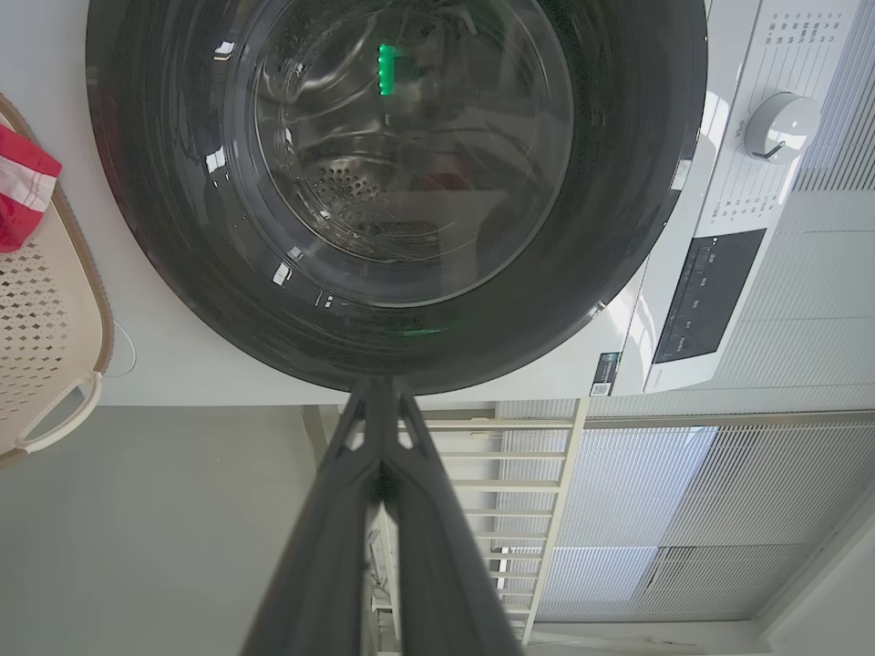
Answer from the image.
the round knob how wide
(Unit: centimetres) Number only.
Answer:
5.4
i need the depth for the basket
(Unit: centimetres) Number only.
Answer:
47.7
How far is the door from where the picture was taken? (Unit: centimetres) Number only.
Answer:
39.9
depth from camera for the round knob
(Unit: centimetres) Number only.
Answer:
36.4
